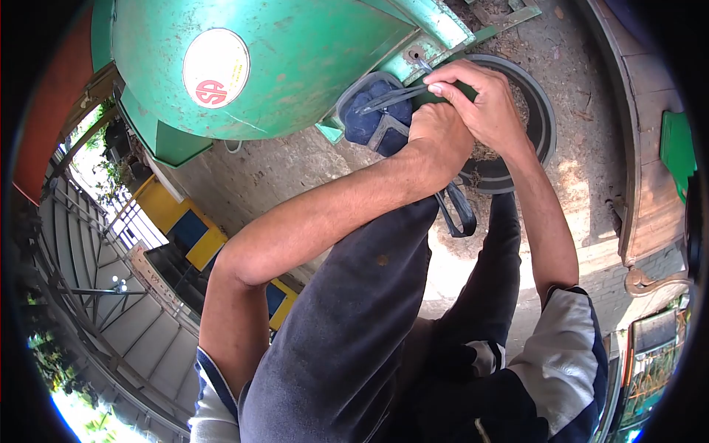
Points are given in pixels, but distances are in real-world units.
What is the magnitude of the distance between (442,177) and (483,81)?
11.7 centimetres

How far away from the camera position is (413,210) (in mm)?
258

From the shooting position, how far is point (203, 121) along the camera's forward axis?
0.180 metres

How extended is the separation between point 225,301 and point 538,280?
0.430 m

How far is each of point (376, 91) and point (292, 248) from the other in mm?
201

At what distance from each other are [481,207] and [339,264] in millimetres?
1197

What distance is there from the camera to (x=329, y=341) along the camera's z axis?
138 millimetres

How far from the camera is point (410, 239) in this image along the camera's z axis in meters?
0.225

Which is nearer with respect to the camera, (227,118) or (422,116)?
(227,118)

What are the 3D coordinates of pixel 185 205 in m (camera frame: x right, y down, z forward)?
(-4.018, -0.526, 4.158)

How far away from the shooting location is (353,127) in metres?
0.281

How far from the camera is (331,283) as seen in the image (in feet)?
0.577

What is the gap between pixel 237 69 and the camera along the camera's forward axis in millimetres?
132

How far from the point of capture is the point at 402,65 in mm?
223

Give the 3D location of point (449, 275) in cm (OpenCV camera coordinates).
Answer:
(76.8, 39.7, 175.9)

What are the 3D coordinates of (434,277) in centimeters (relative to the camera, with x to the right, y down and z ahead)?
(67.1, 43.3, 187.0)

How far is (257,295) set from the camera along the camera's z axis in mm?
222

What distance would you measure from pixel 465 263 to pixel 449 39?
5.535ft

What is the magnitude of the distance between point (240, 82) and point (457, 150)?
234 millimetres
